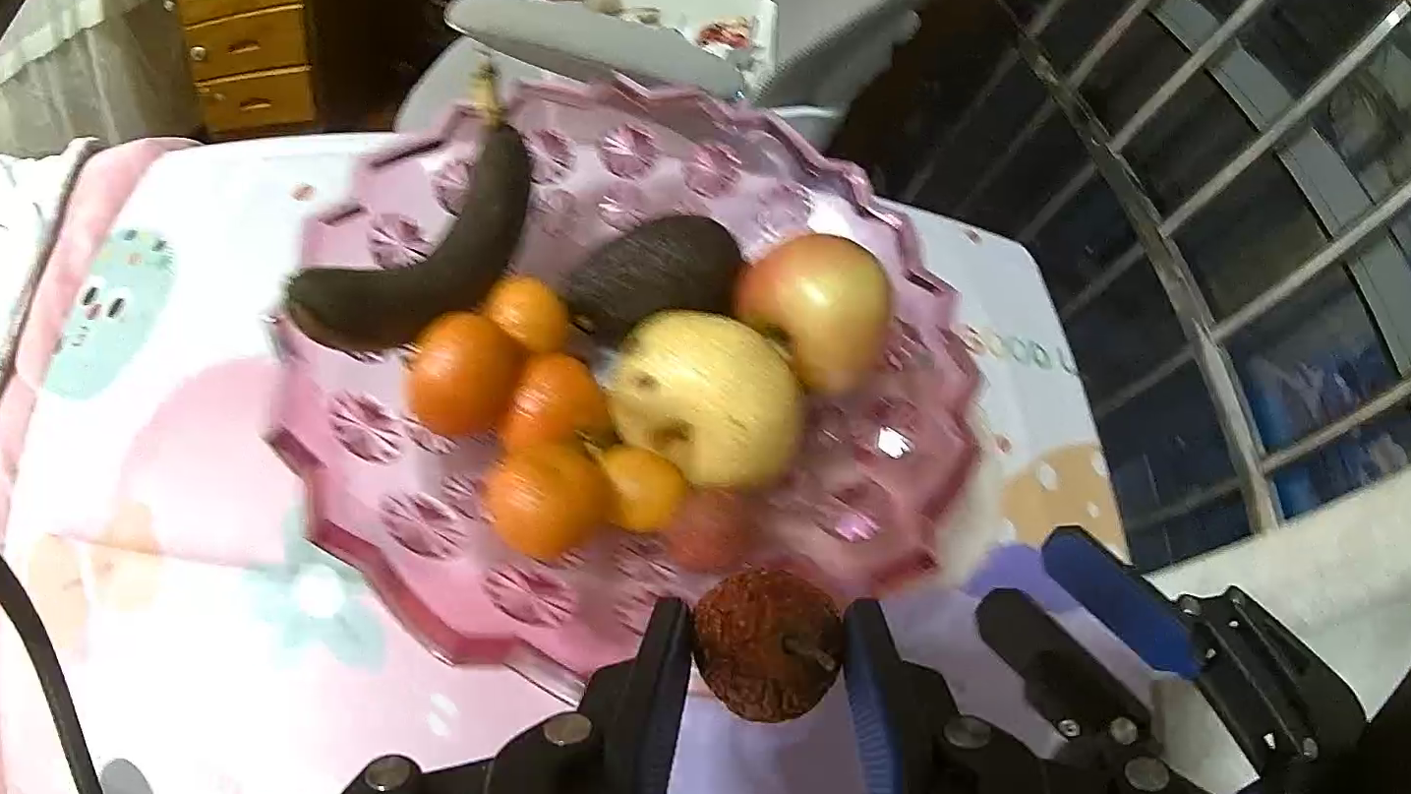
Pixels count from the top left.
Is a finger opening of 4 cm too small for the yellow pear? Yes.
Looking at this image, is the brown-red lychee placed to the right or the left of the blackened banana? Right.
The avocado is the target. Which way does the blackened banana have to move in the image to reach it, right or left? Right.
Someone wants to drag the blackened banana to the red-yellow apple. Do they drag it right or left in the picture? Right.
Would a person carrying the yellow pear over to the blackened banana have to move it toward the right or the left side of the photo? Left.
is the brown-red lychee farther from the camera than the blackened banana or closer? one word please Closer.
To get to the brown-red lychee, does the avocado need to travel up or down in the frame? Down.
